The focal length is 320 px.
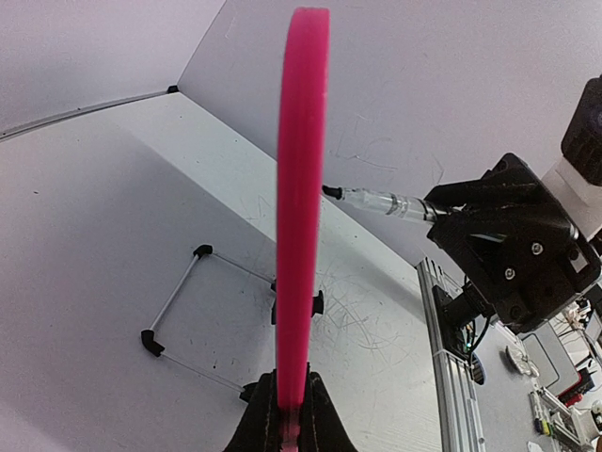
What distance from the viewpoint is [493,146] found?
1.948 feet

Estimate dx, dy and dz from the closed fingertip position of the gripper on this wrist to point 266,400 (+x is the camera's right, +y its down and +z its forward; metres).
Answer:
(-0.007, -0.005, -0.020)

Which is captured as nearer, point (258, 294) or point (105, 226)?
point (105, 226)

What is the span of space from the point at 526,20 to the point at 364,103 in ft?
1.382

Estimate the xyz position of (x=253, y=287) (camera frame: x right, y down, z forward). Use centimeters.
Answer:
(-4.8, 8.2, 38.1)

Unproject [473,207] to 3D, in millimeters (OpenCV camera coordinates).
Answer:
(86, -6, 136)

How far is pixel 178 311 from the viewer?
0.965ft

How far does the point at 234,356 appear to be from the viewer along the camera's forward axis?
29.4 cm

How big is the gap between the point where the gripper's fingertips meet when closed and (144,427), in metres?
0.185

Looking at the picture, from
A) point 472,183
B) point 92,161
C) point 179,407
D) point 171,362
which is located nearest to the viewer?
point 472,183

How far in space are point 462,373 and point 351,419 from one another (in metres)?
0.307

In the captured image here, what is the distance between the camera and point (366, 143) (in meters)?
0.661

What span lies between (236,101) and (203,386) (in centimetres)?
60.6

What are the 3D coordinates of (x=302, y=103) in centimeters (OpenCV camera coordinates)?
(0.1, -1.7, 4.5)

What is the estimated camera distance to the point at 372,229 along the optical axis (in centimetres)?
73.9

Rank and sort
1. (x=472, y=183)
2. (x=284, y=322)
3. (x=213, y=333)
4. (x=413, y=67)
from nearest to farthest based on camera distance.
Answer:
1. (x=284, y=322)
2. (x=472, y=183)
3. (x=213, y=333)
4. (x=413, y=67)

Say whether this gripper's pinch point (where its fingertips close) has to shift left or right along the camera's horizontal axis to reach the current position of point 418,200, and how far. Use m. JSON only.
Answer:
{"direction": "right", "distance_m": 0.052}

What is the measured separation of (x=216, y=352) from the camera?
0.938 ft

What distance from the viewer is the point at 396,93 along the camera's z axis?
0.604 meters

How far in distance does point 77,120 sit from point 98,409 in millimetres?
407

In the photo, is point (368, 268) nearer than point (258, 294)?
No

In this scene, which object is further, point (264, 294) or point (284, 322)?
point (264, 294)

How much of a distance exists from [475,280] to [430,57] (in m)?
0.573

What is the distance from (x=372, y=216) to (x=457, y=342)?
0.339 metres

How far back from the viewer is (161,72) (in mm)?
600

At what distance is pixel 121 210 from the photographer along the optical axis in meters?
0.338

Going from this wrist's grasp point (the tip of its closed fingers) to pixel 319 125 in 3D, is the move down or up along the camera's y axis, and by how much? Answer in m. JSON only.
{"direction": "up", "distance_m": 0.066}
